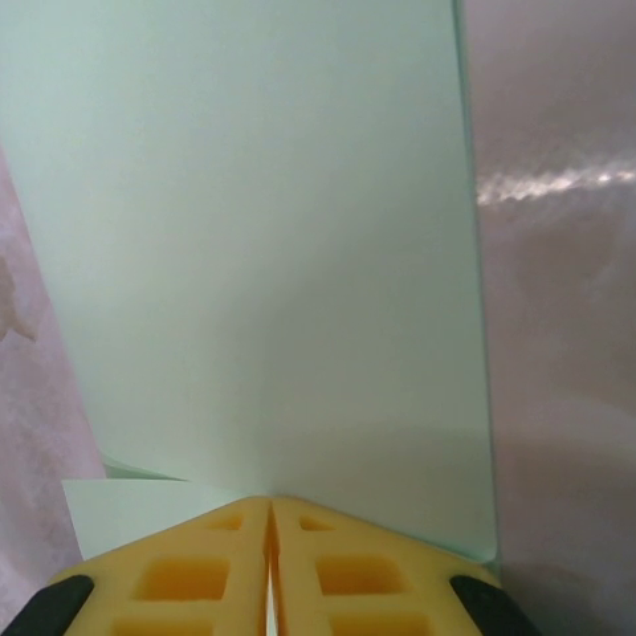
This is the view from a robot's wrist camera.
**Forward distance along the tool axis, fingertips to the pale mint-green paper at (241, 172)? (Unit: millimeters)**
I'd say 11 millimeters.

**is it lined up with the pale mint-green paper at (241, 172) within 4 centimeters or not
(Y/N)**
N.

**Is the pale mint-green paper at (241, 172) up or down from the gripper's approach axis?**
It's up.

